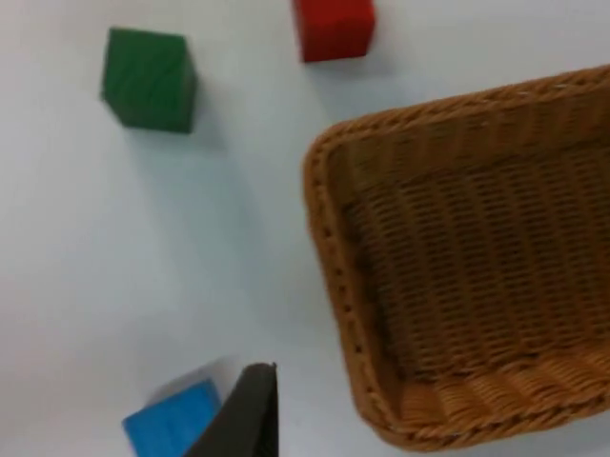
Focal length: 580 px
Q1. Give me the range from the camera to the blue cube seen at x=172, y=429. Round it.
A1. about 0.34 metres

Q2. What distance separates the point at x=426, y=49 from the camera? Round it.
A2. about 0.43 metres

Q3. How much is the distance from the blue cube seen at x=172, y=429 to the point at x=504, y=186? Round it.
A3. about 0.27 metres

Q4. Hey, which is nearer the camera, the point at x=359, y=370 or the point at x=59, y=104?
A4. the point at x=359, y=370

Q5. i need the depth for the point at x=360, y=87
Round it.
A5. about 0.42 metres

